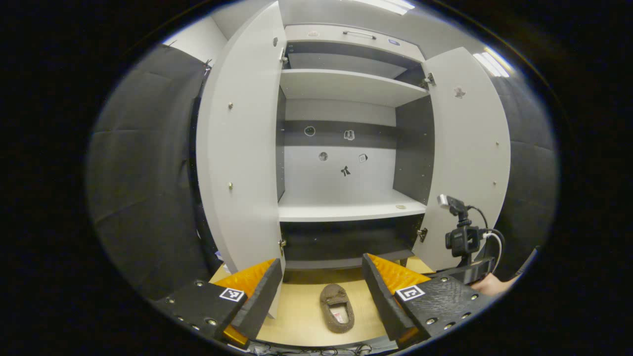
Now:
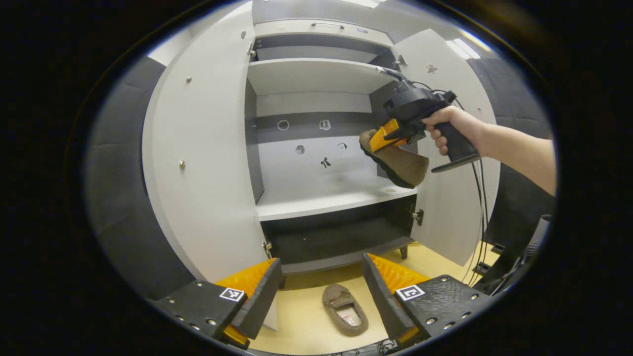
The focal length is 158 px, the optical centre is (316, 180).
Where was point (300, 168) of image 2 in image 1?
[321, 174]
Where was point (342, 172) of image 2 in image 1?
[360, 182]
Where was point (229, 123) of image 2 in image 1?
[263, 135]
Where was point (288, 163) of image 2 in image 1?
[310, 168]
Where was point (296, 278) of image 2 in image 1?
[301, 274]
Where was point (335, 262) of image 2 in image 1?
[339, 265]
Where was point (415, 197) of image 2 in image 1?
[423, 215]
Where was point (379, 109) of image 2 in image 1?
[403, 124]
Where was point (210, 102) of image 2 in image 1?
[248, 119]
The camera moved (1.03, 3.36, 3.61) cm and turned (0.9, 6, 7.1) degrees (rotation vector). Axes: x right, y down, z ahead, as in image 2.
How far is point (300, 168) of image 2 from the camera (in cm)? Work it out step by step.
Same point in image 1: (321, 174)
Lens distortion: small
Corrected for the turn = (321, 174) rotated by (-0.9, -6, -7.1) degrees = (304, 177)
Shift in y = 177 − 168 = 9 px, too small to triangulate
Depth by eye ≈ 58.1 cm
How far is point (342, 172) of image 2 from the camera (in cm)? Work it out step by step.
Same point in image 1: (360, 182)
Lens distortion: small
Corrected for the turn = (360, 182) rotated by (-0.9, -6, -7.1) degrees = (343, 180)
Shift in y = 180 − 172 = 8 px, too small to triangulate
Depth by eye ≈ 60.8 cm
